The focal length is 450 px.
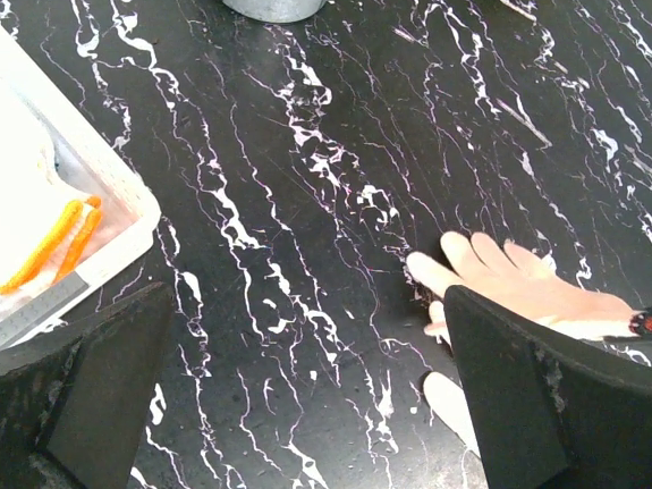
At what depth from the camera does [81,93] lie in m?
0.377

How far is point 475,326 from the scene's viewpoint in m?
0.125

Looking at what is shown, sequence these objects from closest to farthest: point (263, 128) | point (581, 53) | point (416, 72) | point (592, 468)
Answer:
1. point (592, 468)
2. point (263, 128)
3. point (416, 72)
4. point (581, 53)

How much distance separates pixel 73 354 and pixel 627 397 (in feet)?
0.321

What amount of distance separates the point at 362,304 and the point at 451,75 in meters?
0.285

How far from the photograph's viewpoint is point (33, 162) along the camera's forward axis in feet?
1.058

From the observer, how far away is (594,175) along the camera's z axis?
0.509m

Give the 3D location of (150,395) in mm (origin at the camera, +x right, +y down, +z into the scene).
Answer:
(-53, 45, 131)

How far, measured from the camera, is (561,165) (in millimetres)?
501

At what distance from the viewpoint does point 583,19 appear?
589 millimetres

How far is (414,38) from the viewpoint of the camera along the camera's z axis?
0.499 metres

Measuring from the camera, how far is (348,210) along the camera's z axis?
1.357 feet

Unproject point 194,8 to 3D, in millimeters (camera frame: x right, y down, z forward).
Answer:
(-131, -236, 434)

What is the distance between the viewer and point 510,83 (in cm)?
51.7

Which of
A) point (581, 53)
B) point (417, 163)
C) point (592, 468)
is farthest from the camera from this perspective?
point (581, 53)

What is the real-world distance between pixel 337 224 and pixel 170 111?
182mm

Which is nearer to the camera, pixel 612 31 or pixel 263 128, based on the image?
pixel 263 128

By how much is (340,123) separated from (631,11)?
0.491 metres

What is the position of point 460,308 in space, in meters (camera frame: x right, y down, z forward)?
(0.041, 0.019, 0.138)

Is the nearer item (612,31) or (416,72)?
(416,72)

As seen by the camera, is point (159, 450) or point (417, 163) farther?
point (417, 163)

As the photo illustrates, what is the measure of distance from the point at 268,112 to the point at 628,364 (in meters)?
0.383

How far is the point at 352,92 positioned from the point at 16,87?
0.966ft
